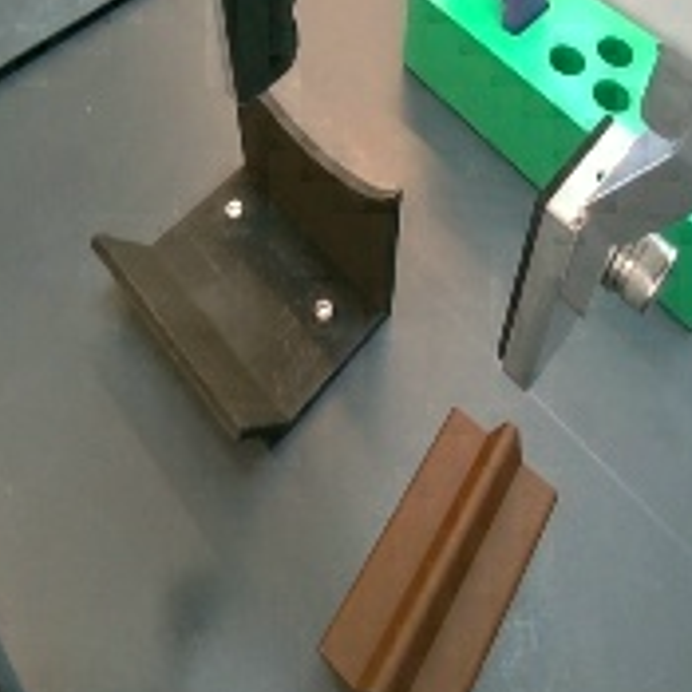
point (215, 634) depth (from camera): 0.275 meters
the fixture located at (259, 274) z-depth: 0.345 meters
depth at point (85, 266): 0.356 meters
